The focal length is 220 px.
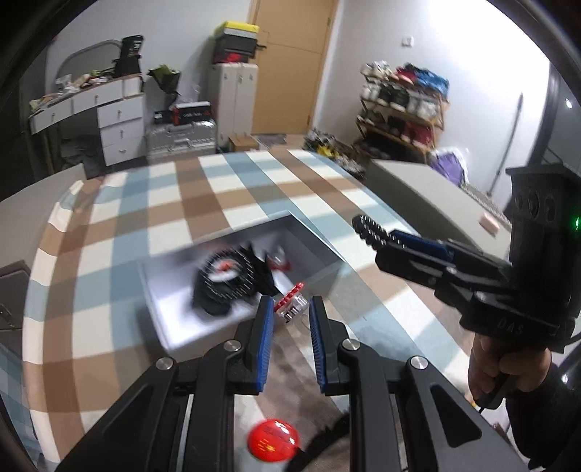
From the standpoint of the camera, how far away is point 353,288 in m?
0.281

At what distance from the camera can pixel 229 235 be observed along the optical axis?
230mm

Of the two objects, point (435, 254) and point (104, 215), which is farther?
point (104, 215)

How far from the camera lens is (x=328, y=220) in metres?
0.383

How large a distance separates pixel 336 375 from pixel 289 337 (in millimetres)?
160

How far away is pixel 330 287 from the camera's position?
24.0 centimetres

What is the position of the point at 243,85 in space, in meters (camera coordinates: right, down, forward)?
(-0.342, -1.159, 1.262)

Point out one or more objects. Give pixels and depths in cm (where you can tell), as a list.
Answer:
- grey bench (417, 185): 48.3 cm
- black bead bracelet (225, 276)
- open grey box (312, 236): 24.8 cm
- red strip (292, 303): 12.5 cm

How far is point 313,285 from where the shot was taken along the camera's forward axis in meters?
0.204

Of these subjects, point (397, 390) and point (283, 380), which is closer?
point (397, 390)

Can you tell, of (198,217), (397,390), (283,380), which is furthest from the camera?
(198,217)

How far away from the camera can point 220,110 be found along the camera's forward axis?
131.2 centimetres

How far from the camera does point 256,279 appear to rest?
0.224m

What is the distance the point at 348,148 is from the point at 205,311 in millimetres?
2113

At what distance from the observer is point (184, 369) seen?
0.067 meters

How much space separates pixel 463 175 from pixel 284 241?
114.3 centimetres

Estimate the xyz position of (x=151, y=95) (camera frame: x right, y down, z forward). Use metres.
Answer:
(-1.142, -1.249, 1.233)

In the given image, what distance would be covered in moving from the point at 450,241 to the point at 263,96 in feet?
7.508
